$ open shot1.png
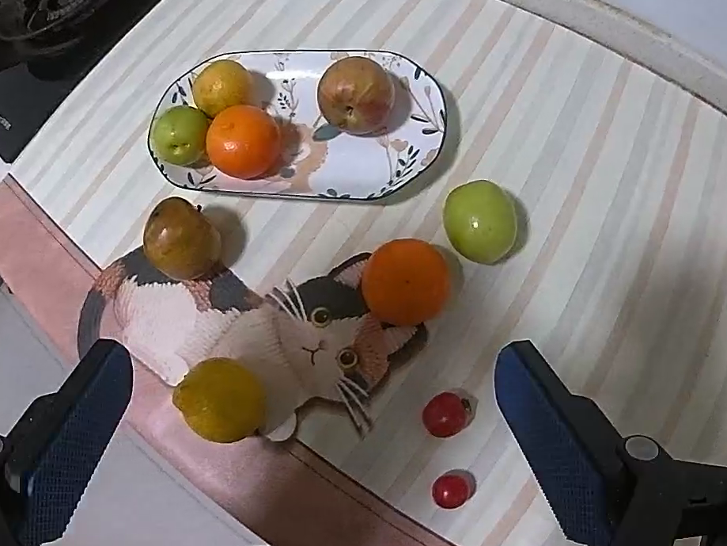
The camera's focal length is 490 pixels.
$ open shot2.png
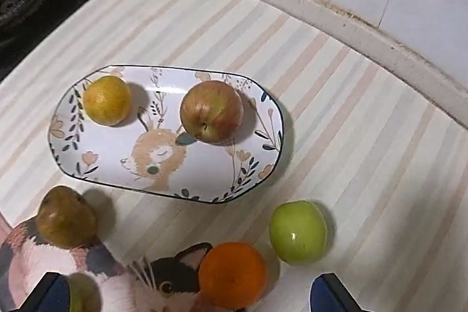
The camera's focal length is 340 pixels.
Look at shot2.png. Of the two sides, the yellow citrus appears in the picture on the left.
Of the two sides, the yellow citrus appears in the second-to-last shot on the left.
